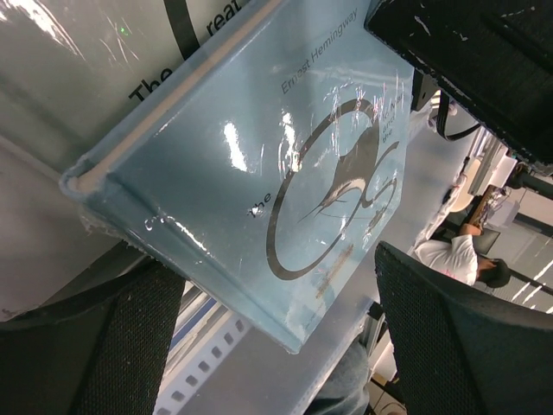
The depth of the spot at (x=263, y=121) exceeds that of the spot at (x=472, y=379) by 0.033 m.
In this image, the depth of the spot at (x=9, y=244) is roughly 0.092 m.
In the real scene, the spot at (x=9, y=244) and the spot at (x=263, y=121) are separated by 0.080 m, point to point.
